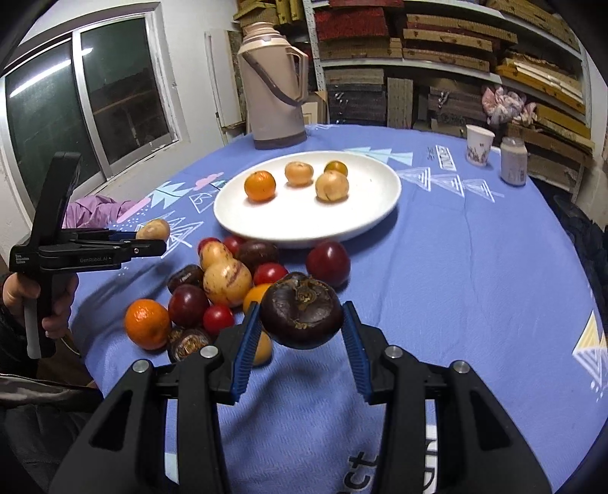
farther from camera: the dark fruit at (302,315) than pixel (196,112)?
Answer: Nope
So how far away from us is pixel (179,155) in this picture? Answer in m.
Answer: About 1.308 metres
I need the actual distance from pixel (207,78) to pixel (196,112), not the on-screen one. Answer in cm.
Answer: About 27.7 centimetres
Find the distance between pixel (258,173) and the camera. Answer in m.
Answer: About 0.328 metres
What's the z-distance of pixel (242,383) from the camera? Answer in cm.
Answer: About 7.3 centimetres
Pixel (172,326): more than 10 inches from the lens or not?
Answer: Nope
